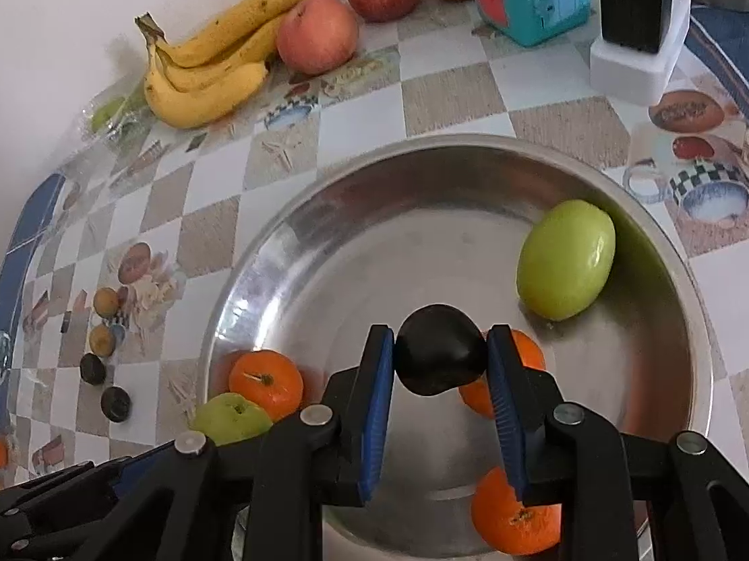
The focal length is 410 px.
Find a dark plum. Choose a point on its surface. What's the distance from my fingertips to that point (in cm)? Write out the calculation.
Where the fingertips would meet: at (437, 345), depth ≈ 12.9 cm
Dark plum: at (438, 357), depth ≈ 11.0 cm
Forward = object depth - fingertip depth = 11.0 - 12.9 = -1.9 cm
Right of the fingertips ≈ 0.0 cm
Down from the fingertips ≈ -0.2 cm
Straight-line distance = √(forward² + right² + down²) = √((-1.9)² + 0.0² + (-0.2)²) = 1.9 cm
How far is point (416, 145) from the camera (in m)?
0.21
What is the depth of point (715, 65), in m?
0.23
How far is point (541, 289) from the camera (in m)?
0.16
